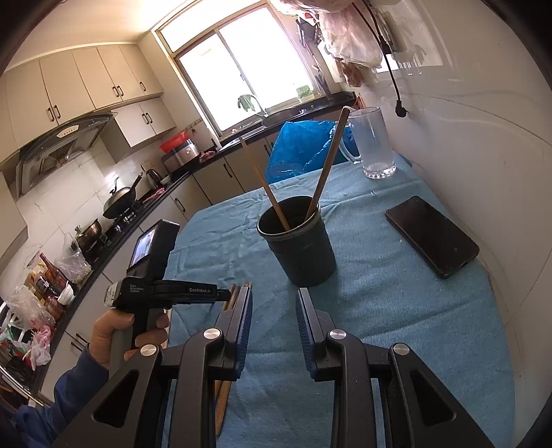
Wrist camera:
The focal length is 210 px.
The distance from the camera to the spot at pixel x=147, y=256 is 8.1 inches.
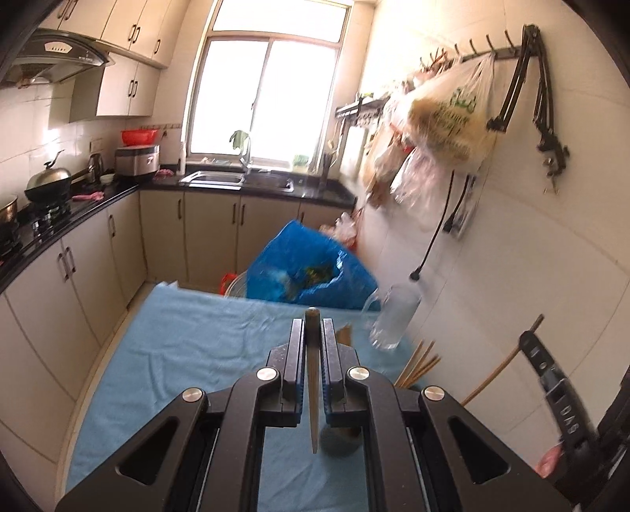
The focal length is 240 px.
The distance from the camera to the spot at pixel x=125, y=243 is 46.4 inches.
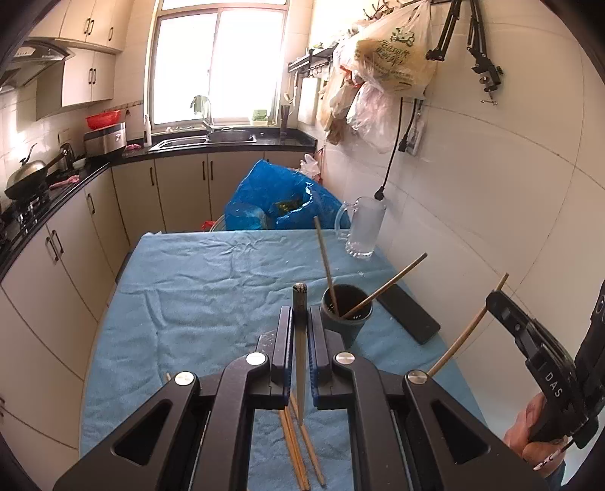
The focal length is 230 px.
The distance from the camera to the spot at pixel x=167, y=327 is 14.5 inches.
